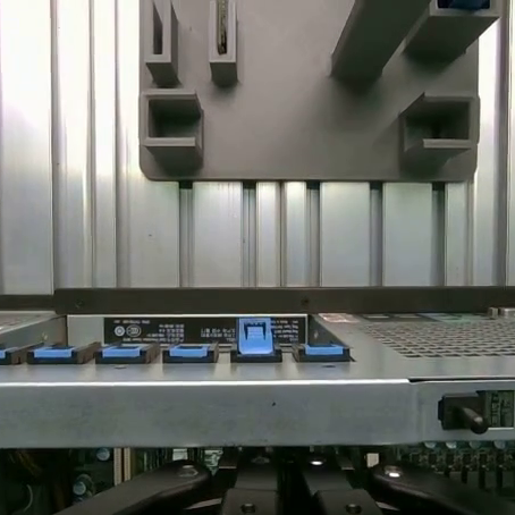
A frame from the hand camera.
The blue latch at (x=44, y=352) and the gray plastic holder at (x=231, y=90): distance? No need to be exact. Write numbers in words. Twenty centimetres.
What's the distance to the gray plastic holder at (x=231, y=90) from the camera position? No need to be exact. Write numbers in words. Twenty-seven centimetres.
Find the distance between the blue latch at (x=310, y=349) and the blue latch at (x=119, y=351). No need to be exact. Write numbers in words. Six centimetres.
